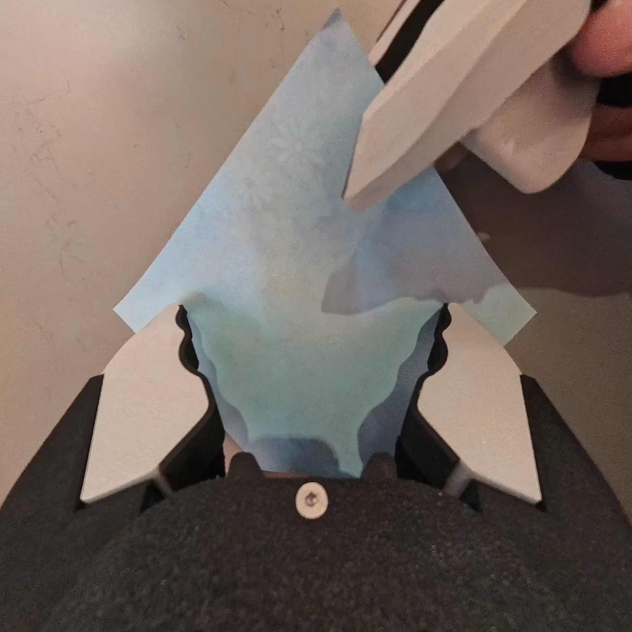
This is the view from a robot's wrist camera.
In this picture, how far from the camera is the surface at <446, 201>?
Answer:
The estimated depth of the surface at <446, 201> from the camera is 0.141 m.
Please identify which of the surface at <539, 489> and the surface at <330, 371> is nearest the camera.
Answer:
Looking at the surface at <539, 489> and the surface at <330, 371>, what sits nearer the lens is the surface at <539, 489>.
How far away does the surface at <491, 381> sit from the point where this was shot?
Answer:
The depth of the surface at <491, 381> is 0.078 m.
Is the surface at <441, 524> in front of the surface at <224, 303>, as seen from the camera?
Answer:
Yep.
From this vantage point, how far off is the surface at <465, 102>?
Answer:
The surface at <465, 102> is at a depth of 0.058 m.
